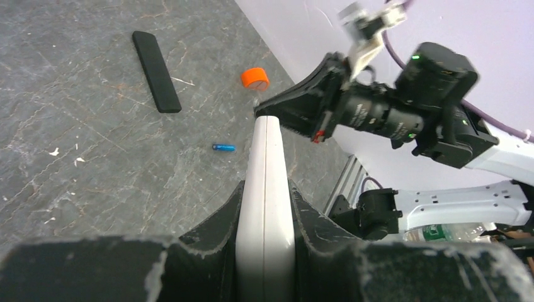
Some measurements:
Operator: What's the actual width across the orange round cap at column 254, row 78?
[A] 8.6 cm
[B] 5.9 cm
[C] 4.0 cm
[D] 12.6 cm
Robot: B
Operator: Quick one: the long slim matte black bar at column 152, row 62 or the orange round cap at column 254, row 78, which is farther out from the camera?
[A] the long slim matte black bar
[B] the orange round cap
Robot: B
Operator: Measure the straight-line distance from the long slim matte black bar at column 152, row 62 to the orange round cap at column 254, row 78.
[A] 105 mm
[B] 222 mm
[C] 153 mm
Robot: B
